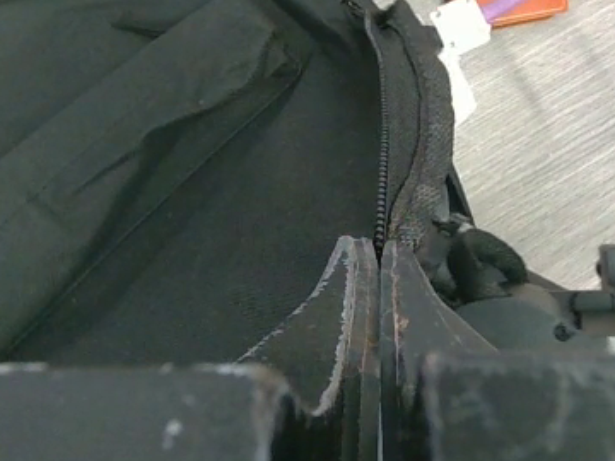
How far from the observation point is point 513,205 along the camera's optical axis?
16.82 inches

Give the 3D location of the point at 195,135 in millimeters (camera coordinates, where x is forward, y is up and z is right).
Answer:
(345, 48, -56)

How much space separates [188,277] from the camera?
13.98 inches

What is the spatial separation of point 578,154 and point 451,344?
1.263ft

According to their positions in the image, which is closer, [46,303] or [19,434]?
[19,434]

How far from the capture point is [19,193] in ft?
1.080

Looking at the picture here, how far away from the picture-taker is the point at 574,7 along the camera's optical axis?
16.93 inches

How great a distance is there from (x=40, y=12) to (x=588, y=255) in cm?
35.4

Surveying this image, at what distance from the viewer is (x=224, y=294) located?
35.4 centimetres

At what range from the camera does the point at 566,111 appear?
430 millimetres

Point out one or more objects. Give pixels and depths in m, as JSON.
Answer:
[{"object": "student bag", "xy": [101, 103], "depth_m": 0.340}]

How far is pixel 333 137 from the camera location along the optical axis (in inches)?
14.15

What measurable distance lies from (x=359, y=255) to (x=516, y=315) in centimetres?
8.1

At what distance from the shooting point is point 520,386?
0.110 feet

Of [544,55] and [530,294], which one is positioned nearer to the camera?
[530,294]

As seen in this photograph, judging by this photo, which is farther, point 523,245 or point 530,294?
point 523,245

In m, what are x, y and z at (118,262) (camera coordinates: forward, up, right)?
(0.353, -0.015, -0.093)

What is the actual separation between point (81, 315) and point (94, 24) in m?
0.145
